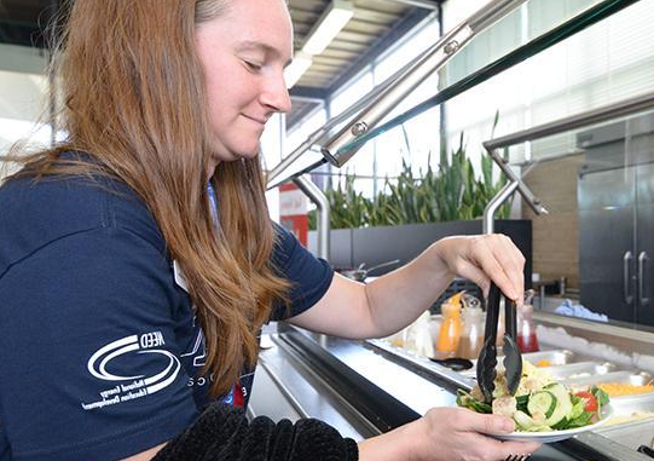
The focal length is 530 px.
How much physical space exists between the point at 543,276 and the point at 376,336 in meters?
4.03

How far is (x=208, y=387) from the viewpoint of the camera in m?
0.88

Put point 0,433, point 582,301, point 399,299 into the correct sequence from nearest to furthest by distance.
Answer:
1. point 0,433
2. point 399,299
3. point 582,301

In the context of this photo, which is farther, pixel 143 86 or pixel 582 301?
pixel 582 301

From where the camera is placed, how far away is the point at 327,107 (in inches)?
353

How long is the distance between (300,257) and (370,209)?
2354 mm

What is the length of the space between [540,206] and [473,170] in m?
1.09

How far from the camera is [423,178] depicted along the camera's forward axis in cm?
292

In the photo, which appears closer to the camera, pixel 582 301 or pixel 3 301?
pixel 3 301

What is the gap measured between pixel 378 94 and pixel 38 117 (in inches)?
24.2

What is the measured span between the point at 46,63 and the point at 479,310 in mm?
1229

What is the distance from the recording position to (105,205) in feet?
2.18

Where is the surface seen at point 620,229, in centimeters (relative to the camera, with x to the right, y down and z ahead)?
(210, -1, 379)

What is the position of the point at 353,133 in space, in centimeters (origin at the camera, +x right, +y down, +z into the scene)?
(5, -19, 103)

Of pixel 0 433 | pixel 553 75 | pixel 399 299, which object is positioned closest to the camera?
pixel 0 433

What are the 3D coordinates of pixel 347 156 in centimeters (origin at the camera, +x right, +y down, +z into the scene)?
(4, -16, 112)

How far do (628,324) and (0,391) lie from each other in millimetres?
1531

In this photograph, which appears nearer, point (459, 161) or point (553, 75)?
point (459, 161)

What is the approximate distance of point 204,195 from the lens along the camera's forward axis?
886 mm

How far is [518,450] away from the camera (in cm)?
70

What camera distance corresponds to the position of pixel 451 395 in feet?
3.60

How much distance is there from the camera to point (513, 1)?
31.7 inches

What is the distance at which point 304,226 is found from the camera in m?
3.83
